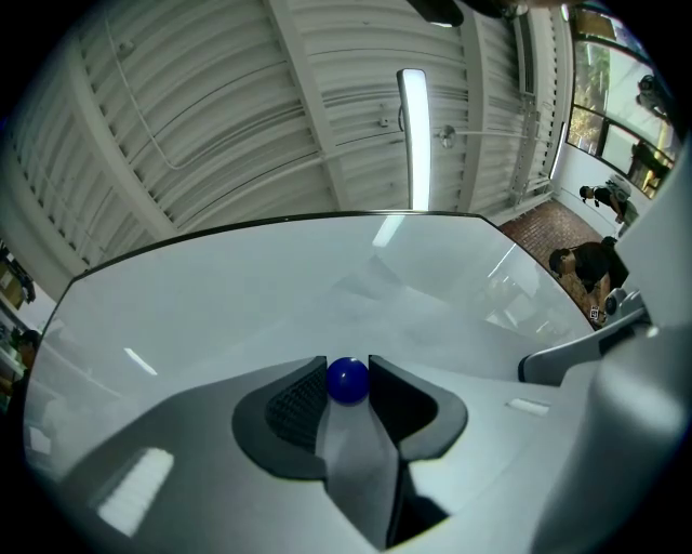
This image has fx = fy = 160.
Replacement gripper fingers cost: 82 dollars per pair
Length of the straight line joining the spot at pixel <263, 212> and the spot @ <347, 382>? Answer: The real-world distance between the spot at pixel <263, 212> and the spot @ <347, 382> is approximately 1549 mm.
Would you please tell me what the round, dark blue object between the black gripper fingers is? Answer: It is a small, shiny blue ball.
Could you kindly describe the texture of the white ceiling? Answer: The ceiling has a ridged, corrugated texture with parallel grooves.
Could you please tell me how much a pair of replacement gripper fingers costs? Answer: 82 dollars per pair
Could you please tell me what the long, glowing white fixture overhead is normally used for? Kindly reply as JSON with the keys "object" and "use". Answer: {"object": "ceiling light", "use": "lighting the room"}
